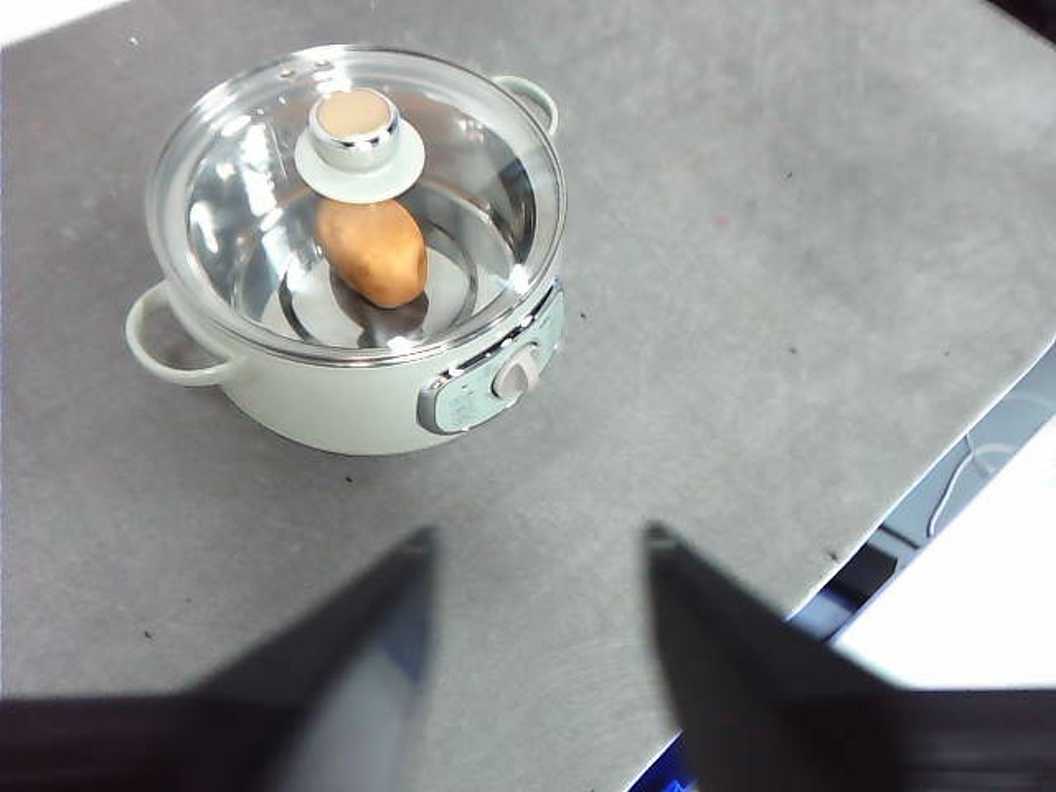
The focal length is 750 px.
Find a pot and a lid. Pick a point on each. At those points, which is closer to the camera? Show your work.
Pot: pixel (339, 372), depth ≈ 39.3 cm
Lid: pixel (258, 165), depth ≈ 46.3 cm
Depths: 39.3 < 46.3
Closer to the camera: pot
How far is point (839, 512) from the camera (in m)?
0.52
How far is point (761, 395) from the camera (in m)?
0.56
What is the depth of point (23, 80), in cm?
65.2
